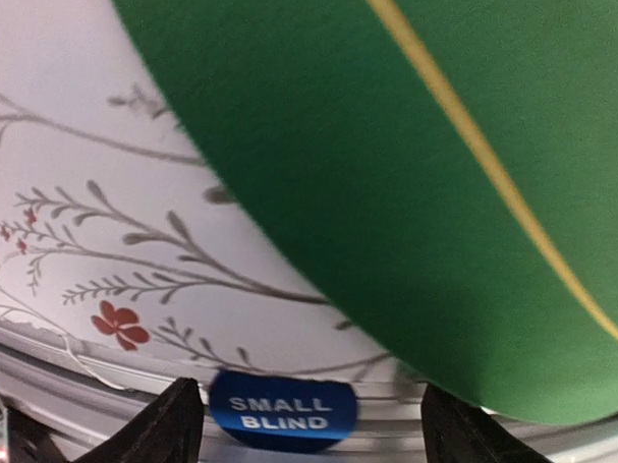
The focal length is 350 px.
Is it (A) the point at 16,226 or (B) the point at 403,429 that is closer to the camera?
(A) the point at 16,226

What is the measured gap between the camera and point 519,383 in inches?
2.65

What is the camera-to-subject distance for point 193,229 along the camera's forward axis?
0.06m

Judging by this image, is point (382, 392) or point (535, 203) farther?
point (382, 392)

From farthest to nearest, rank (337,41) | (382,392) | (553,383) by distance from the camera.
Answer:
1. (382,392)
2. (553,383)
3. (337,41)

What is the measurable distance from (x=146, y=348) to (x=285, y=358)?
0.03 m

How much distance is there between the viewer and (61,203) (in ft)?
0.20

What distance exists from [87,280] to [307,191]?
5.4 centimetres

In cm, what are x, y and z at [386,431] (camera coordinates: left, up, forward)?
(-2.6, -6.9, 10.3)

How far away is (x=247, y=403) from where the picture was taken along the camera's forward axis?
0.10 meters

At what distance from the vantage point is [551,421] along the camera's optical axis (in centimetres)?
7.6

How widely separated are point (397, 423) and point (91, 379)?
11.4 cm

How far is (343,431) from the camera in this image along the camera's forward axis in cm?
9.8

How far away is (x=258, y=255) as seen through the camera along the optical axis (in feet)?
0.20

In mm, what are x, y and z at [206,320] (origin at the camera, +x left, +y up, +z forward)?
(21, -18, 68)

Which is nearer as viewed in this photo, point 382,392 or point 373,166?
point 373,166

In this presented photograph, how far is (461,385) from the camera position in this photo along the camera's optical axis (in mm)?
67

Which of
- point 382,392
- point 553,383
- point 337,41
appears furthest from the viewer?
point 382,392

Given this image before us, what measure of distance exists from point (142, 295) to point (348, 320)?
0.04 m

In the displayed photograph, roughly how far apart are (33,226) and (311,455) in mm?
105

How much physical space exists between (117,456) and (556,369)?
10.1 centimetres

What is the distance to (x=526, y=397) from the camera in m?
0.07

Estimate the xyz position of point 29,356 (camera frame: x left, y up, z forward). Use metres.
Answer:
(0.121, -0.055, 0.110)
